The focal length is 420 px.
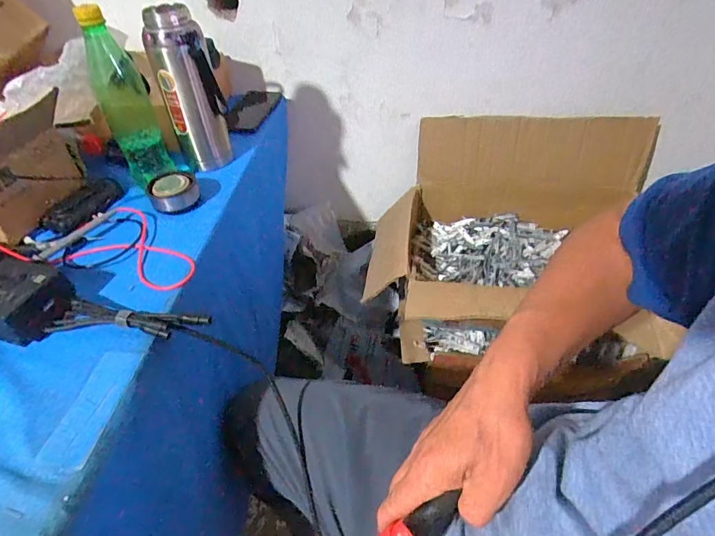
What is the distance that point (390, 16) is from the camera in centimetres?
79.7

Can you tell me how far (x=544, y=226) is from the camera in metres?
0.976

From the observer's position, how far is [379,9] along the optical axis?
78.8 centimetres

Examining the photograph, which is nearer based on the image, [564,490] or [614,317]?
[564,490]

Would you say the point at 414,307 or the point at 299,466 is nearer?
the point at 299,466

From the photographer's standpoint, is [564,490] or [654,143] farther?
[654,143]

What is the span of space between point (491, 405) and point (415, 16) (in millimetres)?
757

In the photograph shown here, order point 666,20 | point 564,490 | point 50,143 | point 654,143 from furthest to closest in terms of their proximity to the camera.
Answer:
1. point 654,143
2. point 666,20
3. point 50,143
4. point 564,490

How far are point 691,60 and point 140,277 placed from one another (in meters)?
1.045

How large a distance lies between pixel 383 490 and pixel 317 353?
607mm

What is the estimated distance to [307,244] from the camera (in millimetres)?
1004

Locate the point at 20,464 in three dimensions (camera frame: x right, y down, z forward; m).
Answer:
(-0.277, 0.161, 0.346)

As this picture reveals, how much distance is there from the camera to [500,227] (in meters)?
0.987

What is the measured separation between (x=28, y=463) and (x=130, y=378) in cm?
9.5

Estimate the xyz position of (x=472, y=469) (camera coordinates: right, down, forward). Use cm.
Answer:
(7.5, 13.1, 27.4)

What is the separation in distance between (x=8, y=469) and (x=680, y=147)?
1.210 metres

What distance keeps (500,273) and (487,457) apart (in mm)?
694

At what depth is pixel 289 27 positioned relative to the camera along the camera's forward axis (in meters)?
0.824

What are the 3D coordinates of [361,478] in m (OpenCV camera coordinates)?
(0.005, 0.233, 0.465)

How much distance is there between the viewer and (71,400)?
387mm

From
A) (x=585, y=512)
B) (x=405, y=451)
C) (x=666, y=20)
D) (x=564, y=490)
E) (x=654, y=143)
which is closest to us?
(x=585, y=512)

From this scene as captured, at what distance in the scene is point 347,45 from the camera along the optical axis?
33.59 inches

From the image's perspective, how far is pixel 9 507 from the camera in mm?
324
